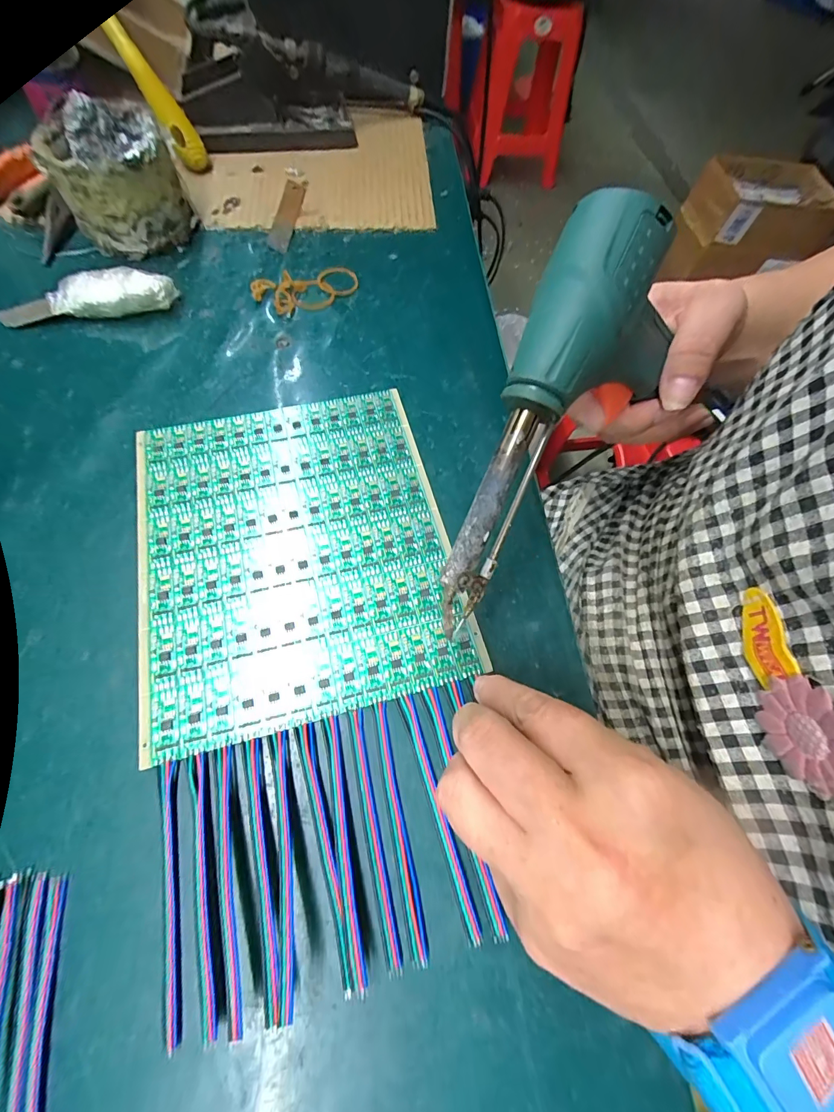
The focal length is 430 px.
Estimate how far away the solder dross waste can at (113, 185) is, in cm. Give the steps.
Opposite edges: (71, 91), (175, 248)
Actual span ~ 13.9 cm
Span in the image = sqrt((175 - 71)**2 + (248 - 91)**2) = 188 px
Depth = focal length * actual span / span in the image = 430 * 13.9 / 188 = 31.8 cm
